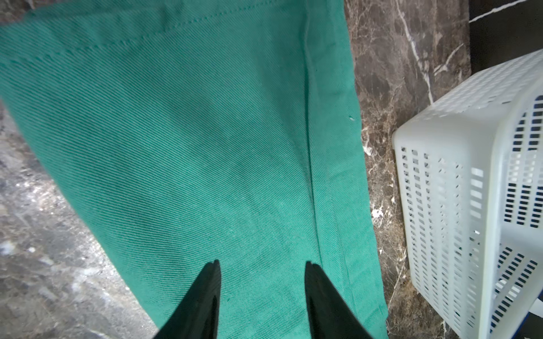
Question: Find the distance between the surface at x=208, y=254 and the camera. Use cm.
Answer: ~15.1 cm

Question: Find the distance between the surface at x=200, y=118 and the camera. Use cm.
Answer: ~13.3 cm

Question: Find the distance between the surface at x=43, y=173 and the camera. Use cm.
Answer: ~11.3 cm

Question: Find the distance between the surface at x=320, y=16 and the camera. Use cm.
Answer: ~16.6 cm

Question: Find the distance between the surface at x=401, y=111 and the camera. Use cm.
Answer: ~23.9 cm

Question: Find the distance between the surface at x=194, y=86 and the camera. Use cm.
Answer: ~12.9 cm

